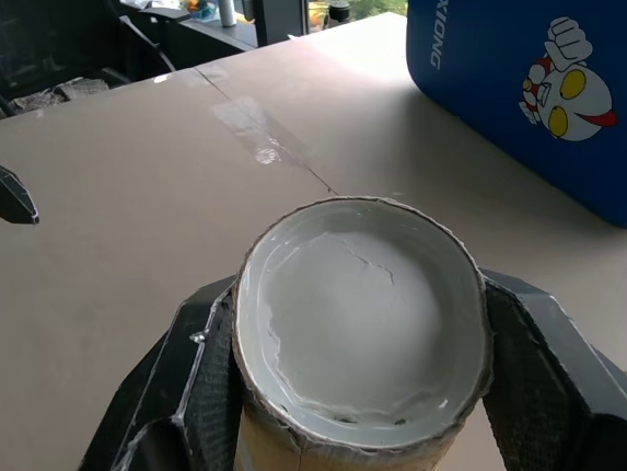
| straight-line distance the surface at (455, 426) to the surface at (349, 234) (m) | 0.044 |
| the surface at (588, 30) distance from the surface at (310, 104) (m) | 0.310 |
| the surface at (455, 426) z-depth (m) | 0.073 |
